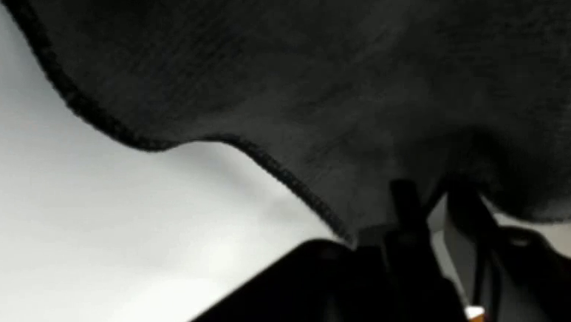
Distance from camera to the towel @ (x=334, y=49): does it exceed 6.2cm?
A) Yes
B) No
A
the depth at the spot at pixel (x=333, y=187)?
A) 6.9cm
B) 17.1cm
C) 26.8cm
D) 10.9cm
B
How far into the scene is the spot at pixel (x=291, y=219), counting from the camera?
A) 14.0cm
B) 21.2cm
B
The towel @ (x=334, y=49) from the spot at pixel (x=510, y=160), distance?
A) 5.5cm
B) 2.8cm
A
